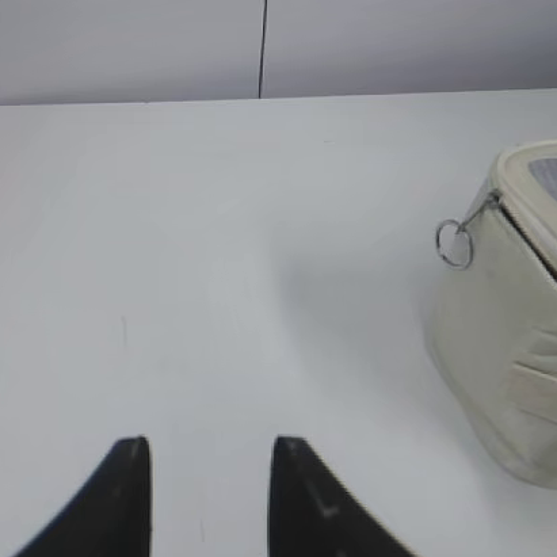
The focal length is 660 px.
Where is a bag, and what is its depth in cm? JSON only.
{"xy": [553, 353], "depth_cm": 32.8}
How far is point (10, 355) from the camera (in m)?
0.43
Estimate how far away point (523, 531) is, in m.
0.37
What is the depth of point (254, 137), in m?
0.64
